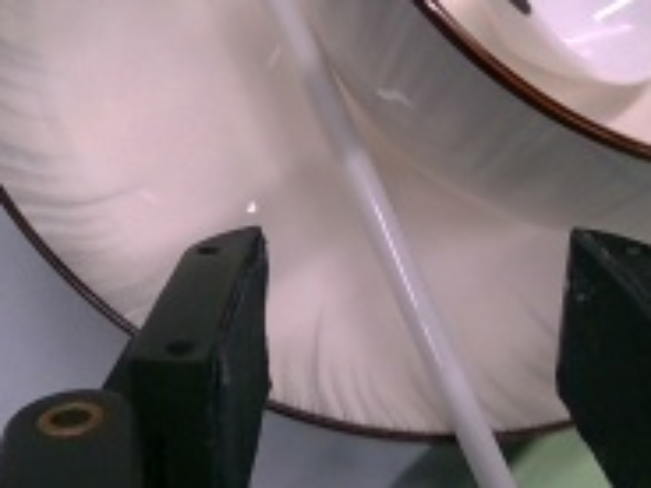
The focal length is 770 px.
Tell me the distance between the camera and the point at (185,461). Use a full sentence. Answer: The range from the camera to the point at (185,461) is 75 mm.
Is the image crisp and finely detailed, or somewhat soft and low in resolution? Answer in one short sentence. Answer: The image is somewhat soft and low in resolution.
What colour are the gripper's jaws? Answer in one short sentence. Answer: The gripper's jaws are black.
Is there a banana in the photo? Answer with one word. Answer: No
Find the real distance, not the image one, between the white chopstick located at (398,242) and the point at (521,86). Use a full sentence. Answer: The distance from the white chopstick located at (398,242) to the point at (521,86) is 39 mm.
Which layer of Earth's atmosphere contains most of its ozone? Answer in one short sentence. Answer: Most of Earth's ozone is in the stratosphere.
